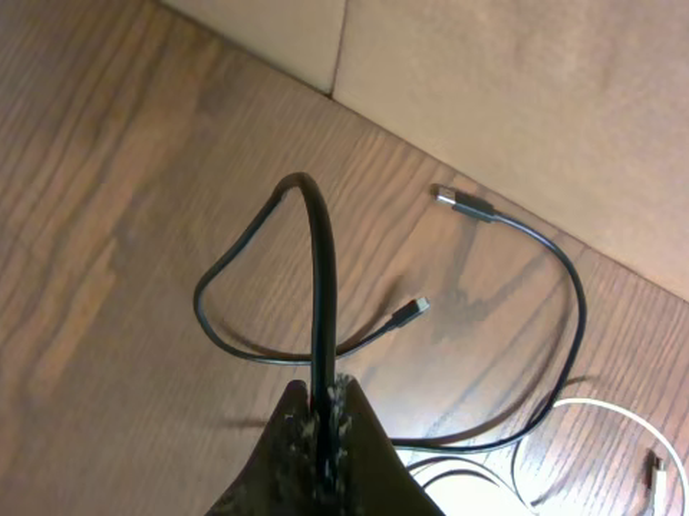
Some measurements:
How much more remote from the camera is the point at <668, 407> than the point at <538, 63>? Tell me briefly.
Roughly 13.7 centimetres.
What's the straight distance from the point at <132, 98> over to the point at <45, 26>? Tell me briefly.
About 8.1 centimetres.
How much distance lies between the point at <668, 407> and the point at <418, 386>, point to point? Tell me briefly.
17.4 centimetres
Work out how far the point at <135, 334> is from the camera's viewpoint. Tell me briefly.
Depth: 30.0 centimetres.
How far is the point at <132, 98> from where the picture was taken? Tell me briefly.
I'd say 31.0 centimetres.
